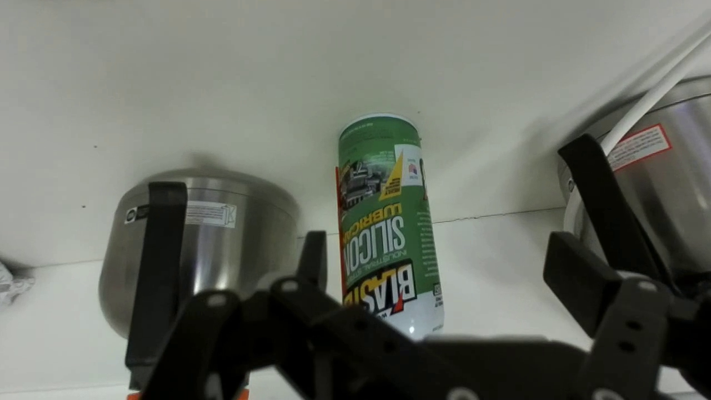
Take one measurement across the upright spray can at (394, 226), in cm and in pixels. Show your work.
Physical span ≈ 6.2 cm
Edge pixels: (339, 234), (431, 221)
Apparent span = √((431 - 339)² + (234 - 221)²) = 93 px
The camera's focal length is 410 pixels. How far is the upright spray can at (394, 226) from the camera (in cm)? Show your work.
Distance = focal length · physical span / apparent span = 410 · 6.2 / 93 = 27.3 cm
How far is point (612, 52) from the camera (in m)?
0.256
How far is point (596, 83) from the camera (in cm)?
28.1
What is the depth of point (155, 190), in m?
0.261
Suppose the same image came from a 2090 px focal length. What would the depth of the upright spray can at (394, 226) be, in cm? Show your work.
Distance = focal length · physical span / apparent span = 2090 · 6.2 / 93 = 139.3 cm
